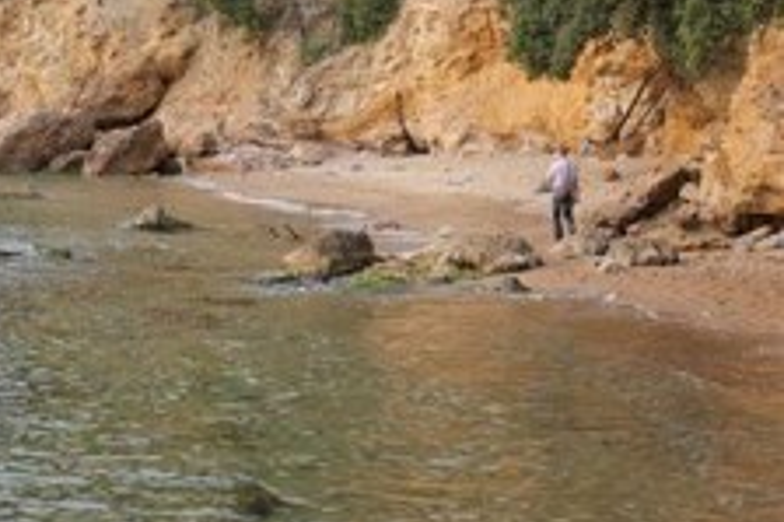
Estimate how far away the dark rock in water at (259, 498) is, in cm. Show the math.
Edges: (233, 495), (285, 506)
True size ≈ 36.3 cm
Apparent size = sqrt((285 - 233)^2 + (506 - 495)^2) = 53 px
Focal length ≈ 1690 px
Depth = focal length * true size / apparent size = 1690 * 36.3 / 53 = 1157.5 cm
